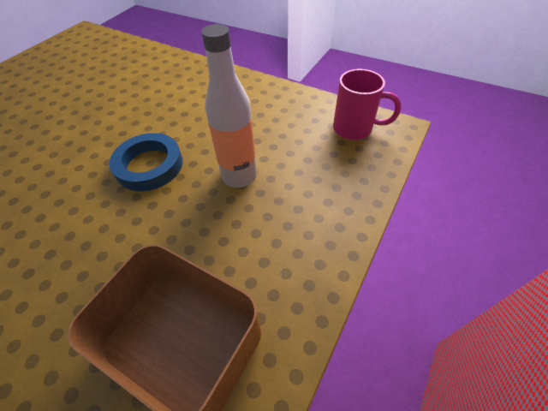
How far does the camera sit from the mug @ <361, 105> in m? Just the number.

0.52

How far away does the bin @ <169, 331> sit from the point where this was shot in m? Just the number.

0.38

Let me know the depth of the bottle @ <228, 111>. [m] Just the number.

0.40

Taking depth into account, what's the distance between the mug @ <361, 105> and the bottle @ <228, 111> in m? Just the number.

0.24

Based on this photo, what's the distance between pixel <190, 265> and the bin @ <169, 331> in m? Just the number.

0.09

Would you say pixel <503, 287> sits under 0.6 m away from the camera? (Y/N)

N

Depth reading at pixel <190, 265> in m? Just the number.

0.36

